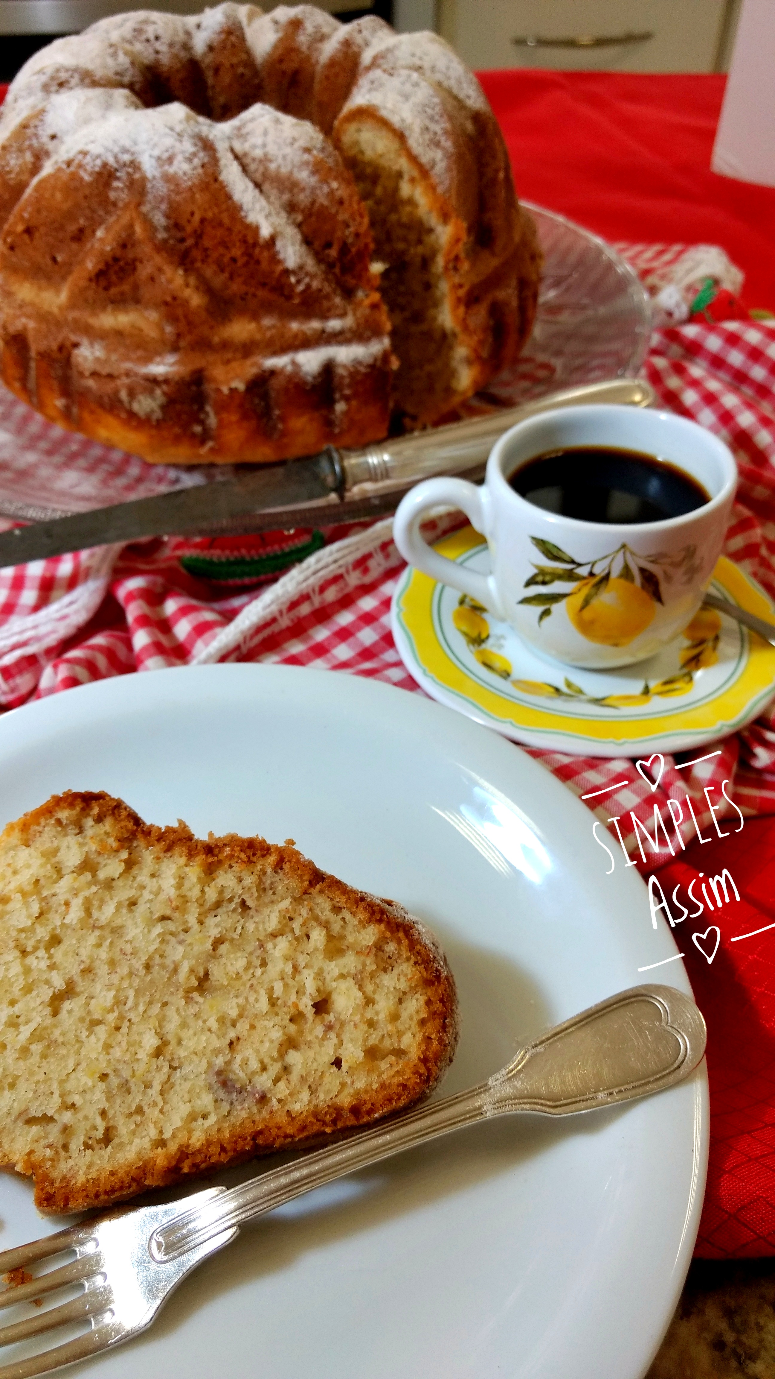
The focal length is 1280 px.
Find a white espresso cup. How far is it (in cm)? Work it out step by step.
Location: (575, 554)
Edge pixels: (404, 554), (727, 524)
Size in the image = √((727 − 404)² + (554 − 524)²) = 324 px
Real size ≈ 8.0 cm
Distance = focal length × real size / size in the image = 1280 × 8.0 / 324 = 31.6 cm
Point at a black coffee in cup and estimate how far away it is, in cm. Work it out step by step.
Location: (607, 486)
Edge pixels: (510, 477), (709, 495)
Size in the image = √((709 − 510)² + (495 − 477)²) = 200 px
Real size ≈ 5.1 cm
Distance = focal length × real size / size in the image = 1280 × 5.1 / 200 = 32.6 cm
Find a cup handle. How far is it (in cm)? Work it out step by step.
Location: (432, 557)
Edge pixels: (422, 483), (497, 617)
Size in the image = √((497 − 422)² + (617 − 483)²) = 154 px
Real size ≈ 3.9 cm
Distance = focal length × real size / size in the image = 1280 × 3.9 / 154 = 32.4 cm
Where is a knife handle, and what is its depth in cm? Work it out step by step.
Location: (472, 436)
Edge pixels: (345, 477), (645, 384)
Size in the image = √((645 − 345)² + (477 − 384)²) = 314 px
Real size ≈ 9.0 cm
Distance = focal length × real size / size in the image = 1280 × 9.0 / 314 = 36.7 cm
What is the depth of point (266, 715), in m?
0.298
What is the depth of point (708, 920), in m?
0.278
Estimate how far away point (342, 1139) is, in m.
0.233
